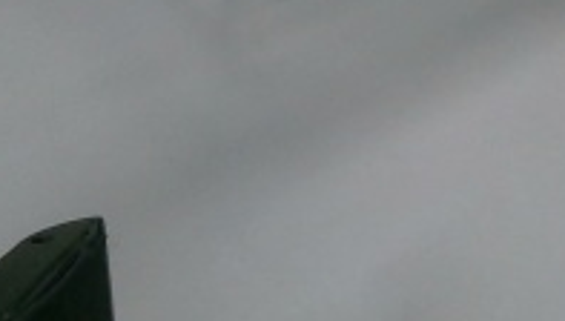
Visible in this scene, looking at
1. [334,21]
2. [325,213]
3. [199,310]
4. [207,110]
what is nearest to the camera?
[199,310]

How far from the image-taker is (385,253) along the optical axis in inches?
6.21

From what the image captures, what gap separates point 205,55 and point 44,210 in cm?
7.4

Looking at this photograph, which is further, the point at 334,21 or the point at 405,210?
the point at 334,21

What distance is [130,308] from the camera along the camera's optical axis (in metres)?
0.14

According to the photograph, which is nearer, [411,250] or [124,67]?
[411,250]

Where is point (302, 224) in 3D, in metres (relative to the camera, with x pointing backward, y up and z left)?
(-0.163, -0.017, -0.005)

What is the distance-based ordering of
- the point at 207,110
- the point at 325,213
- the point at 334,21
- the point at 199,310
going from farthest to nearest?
1. the point at 334,21
2. the point at 207,110
3. the point at 325,213
4. the point at 199,310

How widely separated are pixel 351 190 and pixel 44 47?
113 millimetres

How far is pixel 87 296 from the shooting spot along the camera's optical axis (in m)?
0.09

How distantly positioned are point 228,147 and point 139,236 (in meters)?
0.04

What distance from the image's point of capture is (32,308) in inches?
2.83

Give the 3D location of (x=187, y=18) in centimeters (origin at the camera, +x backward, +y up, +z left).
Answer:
(-22.1, 4.9, 3.3)

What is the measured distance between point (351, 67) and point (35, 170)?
0.10 meters

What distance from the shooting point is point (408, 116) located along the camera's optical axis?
192 mm

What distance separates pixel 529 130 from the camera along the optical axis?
0.19 m

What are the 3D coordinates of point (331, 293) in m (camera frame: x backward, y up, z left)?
(-0.149, -0.033, -0.012)

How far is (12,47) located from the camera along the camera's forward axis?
0.682ft

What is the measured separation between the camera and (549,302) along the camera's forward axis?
0.489ft

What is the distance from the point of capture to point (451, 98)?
198mm

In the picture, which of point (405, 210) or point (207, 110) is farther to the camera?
point (207, 110)

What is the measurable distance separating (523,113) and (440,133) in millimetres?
29

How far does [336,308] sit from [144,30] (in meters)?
0.12
